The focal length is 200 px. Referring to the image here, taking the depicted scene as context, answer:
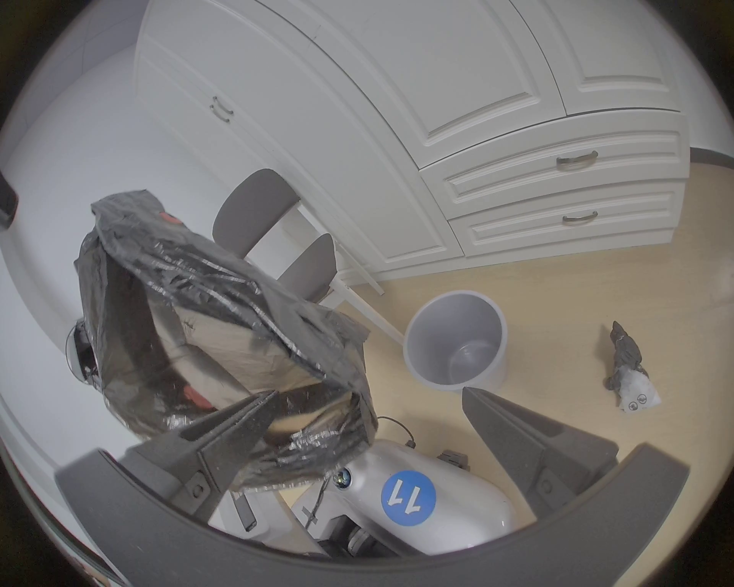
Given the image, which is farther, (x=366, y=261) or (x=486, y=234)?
(x=366, y=261)

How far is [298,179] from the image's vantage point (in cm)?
65.2

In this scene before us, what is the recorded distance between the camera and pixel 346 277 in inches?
46.25

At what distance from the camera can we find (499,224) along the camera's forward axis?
0.525 meters

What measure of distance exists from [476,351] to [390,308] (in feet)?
1.493

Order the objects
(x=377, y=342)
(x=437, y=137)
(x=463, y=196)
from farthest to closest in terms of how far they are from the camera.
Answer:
(x=377, y=342)
(x=463, y=196)
(x=437, y=137)

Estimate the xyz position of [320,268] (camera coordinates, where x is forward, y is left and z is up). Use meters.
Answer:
(0.531, 0.124, 0.070)

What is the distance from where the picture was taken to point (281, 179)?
625 millimetres

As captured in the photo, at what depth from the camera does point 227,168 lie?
691 mm

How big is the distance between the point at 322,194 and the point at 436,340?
635mm

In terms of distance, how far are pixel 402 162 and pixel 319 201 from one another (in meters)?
0.370

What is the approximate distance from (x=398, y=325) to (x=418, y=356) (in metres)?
0.362

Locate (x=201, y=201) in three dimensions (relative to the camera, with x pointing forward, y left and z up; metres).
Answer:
(0.748, 0.824, 0.463)

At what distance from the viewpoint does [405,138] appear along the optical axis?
1.384ft

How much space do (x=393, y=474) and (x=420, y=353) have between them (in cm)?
28.5

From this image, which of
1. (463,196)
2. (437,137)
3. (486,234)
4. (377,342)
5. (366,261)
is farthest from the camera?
(366,261)

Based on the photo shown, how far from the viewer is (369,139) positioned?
1.491 feet

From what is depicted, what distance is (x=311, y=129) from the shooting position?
46.8cm

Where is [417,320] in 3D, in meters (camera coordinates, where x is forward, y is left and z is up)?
(0.483, -0.128, -0.066)

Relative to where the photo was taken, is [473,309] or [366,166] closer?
[473,309]

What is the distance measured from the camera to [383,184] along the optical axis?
0.570 meters

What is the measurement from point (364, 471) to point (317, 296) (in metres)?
0.397
